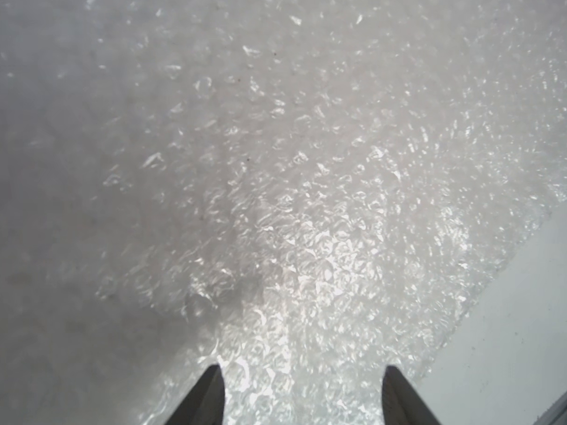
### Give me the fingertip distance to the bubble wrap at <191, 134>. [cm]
7.4 centimetres

